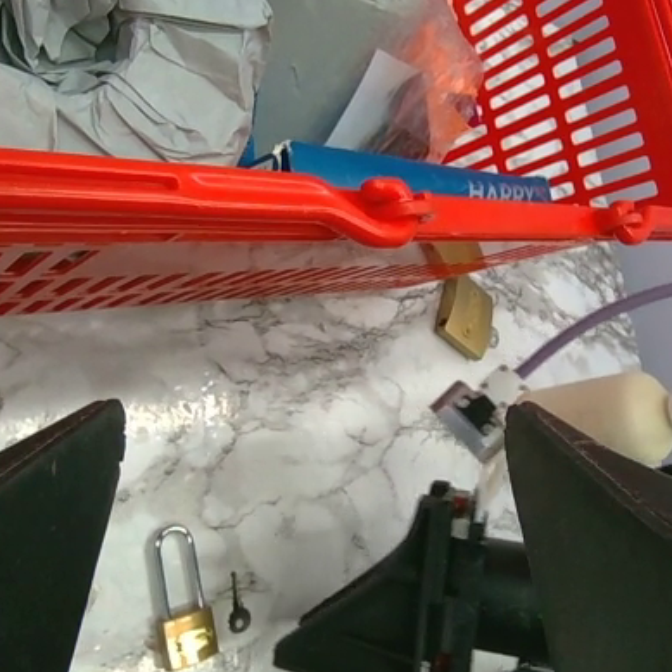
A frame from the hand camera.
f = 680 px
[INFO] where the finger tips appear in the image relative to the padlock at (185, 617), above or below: above
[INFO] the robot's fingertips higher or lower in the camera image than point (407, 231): lower
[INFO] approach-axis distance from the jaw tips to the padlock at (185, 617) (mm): 33
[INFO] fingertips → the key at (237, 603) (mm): 289
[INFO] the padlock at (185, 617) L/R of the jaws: left
